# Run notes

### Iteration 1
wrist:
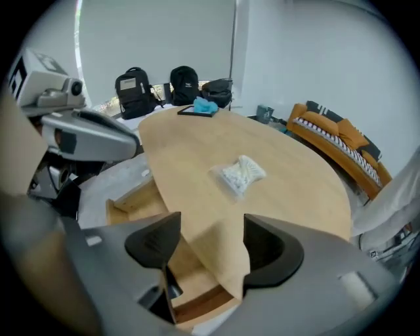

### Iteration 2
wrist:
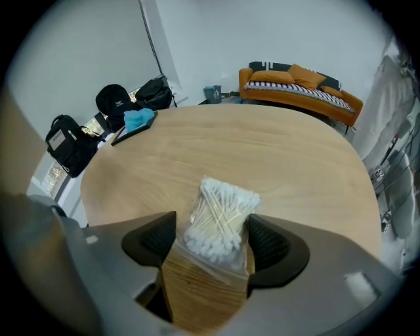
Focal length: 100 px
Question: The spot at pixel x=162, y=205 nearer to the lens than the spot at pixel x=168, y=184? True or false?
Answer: True

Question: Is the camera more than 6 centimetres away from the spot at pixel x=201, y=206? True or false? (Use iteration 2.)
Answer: True

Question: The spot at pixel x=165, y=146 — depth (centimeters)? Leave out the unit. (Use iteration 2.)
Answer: 21.8

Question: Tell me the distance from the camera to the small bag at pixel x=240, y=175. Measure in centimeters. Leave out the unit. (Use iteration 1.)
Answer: 18.1

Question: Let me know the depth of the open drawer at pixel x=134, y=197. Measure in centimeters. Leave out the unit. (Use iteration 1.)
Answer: 24.5

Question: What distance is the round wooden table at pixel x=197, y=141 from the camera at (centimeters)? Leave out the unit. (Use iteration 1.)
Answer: 30.8

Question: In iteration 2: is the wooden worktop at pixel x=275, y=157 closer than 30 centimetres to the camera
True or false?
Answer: True

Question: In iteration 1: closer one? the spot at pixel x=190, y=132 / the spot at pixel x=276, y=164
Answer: spot at pixel x=276, y=164

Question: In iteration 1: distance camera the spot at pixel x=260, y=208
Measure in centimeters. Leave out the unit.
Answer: 16.2

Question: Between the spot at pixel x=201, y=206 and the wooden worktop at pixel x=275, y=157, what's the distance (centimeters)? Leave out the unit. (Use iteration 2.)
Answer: 13.9

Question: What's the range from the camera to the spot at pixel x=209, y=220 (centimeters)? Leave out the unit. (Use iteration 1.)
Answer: 15.0

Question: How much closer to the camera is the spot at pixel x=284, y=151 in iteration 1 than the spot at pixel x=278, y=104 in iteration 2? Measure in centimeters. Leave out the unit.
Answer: 89.6

